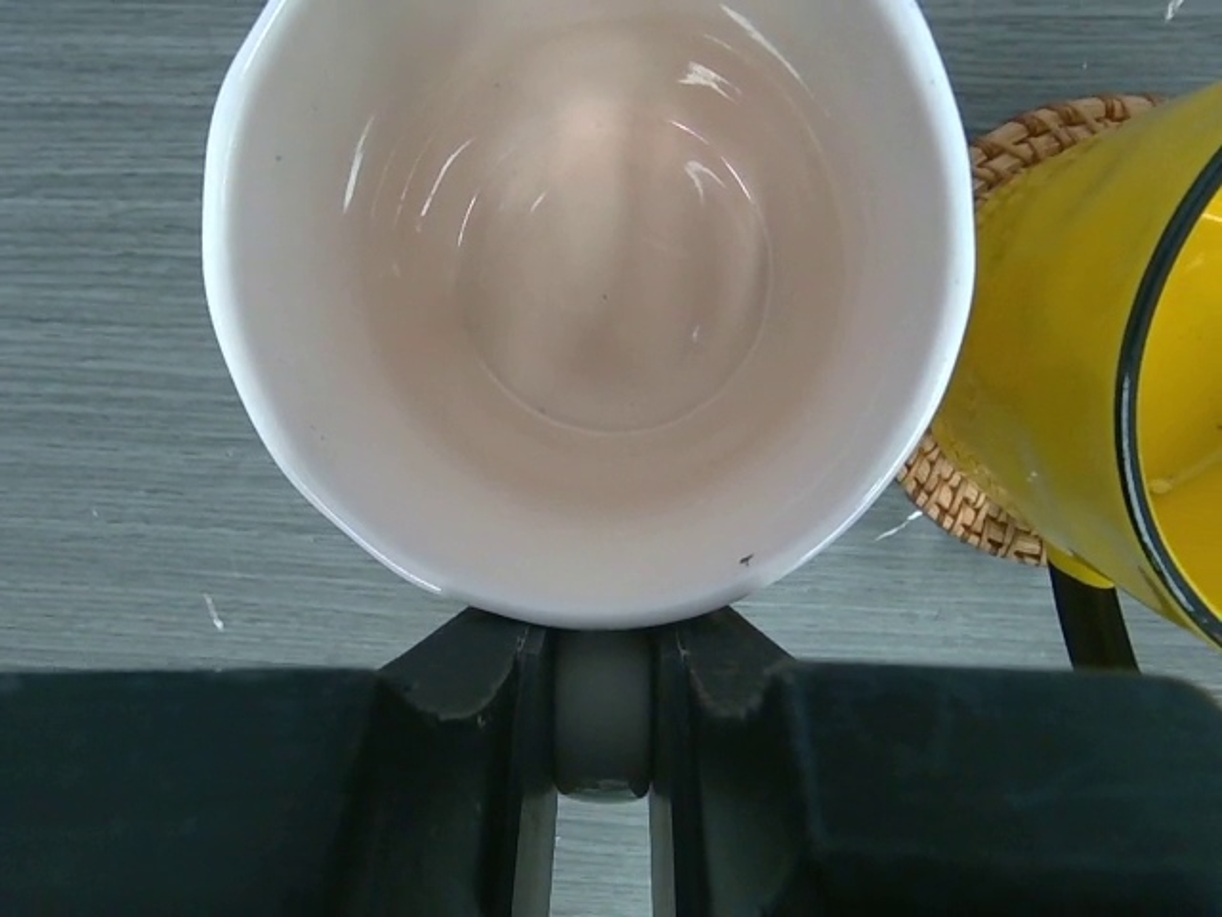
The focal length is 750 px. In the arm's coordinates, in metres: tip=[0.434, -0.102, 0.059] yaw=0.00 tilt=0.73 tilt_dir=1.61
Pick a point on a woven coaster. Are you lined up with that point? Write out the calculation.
Woven coaster: at (1037, 134)
Where the gripper would land, going straight down: (600, 546)
Gap right in the image ≈ 0.093 m
Gap up in the image ≈ 0.087 m
Image right, in the arm's axes = (cos(yaw), sin(yaw)) = (cos(0.00), sin(0.00)) = (1.000, 0.000)
Image up, in the arm's axes = (-sin(yaw), cos(yaw)) = (0.000, 1.000)
Move = gap right × image right + gap up × image up = 0.093 × (1.000, 0.000) + 0.087 × (0.000, 1.000) = (0.093, 0.087) m
Goal = tip + move = (0.434, -0.102) + (0.093, 0.087) = (0.527, -0.015) m
Distance to move = √(0.093² + 0.087²) = 0.127 m
Lined up (within 0.02 m)? 0.127 ≥ 0.02, so no
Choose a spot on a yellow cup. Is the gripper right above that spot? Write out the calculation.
Yellow cup: at (1079, 411)
Where the gripper would land, going straight down: (600, 546)
Gap right in the image ≈ 0.064 m
Gap up in the image ≈ 0.032 m
Image right, in the arm's axes = (cos(yaw), sin(yaw)) = (cos(0.00), sin(0.00)) = (1.000, 0.000)
Image up, in the arm's axes = (-sin(yaw), cos(yaw)) = (0.000, 1.000)
Move = gap right × image right + gap up × image up = 0.064 × (1.000, 0.000) + 0.032 × (0.000, 1.000) = (0.064, 0.032) m
Goal = tip + move = (0.434, -0.102) + (0.064, 0.032) = (0.498, -0.070) m
Distance to move = √(0.064² + 0.032²) = 0.072 m
Lined up (within 0.02 m)? 0.072 ≥ 0.02, so no
